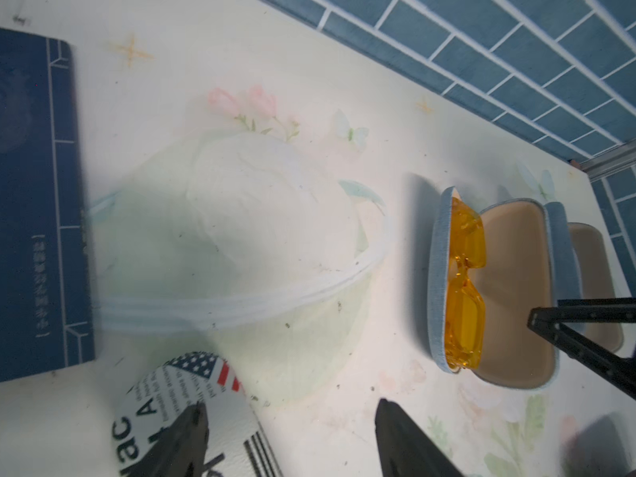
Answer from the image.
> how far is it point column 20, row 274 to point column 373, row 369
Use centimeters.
22.6
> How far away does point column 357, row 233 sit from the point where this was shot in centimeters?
24.2
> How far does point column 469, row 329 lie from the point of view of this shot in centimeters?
23.7
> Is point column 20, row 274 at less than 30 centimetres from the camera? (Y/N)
Y
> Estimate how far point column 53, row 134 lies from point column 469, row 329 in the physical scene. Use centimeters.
32.2
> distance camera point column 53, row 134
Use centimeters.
14.2
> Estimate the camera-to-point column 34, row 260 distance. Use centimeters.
12.1
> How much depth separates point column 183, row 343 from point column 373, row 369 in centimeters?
6.1
